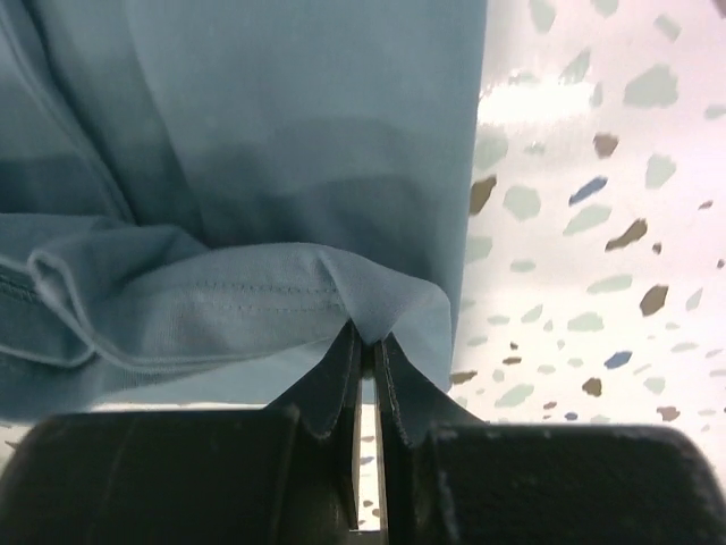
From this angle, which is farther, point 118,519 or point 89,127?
point 89,127

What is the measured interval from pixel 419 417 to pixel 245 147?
0.417 ft

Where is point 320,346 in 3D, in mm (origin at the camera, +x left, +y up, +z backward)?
(17, -23, -150)

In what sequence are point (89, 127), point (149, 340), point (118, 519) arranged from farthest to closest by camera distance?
point (89, 127)
point (149, 340)
point (118, 519)

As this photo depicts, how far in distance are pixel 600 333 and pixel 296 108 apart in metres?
0.194

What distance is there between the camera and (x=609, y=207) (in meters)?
0.191

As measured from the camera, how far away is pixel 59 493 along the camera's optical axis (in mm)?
30

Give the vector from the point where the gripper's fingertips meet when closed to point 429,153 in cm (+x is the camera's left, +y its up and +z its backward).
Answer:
(-2.2, 6.4, -1.3)

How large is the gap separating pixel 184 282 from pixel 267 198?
1.99 inches

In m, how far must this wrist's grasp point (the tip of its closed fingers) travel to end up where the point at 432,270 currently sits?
0.055

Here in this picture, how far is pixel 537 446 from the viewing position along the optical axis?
0.032m

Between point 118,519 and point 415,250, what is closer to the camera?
point 118,519

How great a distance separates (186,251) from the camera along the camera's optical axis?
0.568 ft

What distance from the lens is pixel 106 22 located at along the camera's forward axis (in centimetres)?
14.2

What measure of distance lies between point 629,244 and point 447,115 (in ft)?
0.368

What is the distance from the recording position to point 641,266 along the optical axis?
8.29 inches

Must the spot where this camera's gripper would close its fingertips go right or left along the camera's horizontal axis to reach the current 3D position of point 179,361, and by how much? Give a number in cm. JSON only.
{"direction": "left", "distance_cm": 6.0}

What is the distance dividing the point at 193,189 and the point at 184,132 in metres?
0.023

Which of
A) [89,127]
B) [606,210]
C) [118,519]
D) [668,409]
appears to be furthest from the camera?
[668,409]

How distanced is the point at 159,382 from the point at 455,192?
0.419 ft

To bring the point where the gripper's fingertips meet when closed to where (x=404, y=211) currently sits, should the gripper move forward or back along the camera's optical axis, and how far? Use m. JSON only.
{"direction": "forward", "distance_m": 0.027}

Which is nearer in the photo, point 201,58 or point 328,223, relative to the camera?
point 201,58

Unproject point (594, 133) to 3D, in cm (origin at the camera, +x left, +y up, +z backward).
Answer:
(-8.6, 5.6, -17.0)

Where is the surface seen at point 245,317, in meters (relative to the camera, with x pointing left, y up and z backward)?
(0.040, -0.012, -0.140)

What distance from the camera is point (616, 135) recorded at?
0.171 metres

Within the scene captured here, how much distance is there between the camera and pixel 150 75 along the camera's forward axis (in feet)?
0.487

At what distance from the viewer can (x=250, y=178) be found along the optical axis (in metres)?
0.171
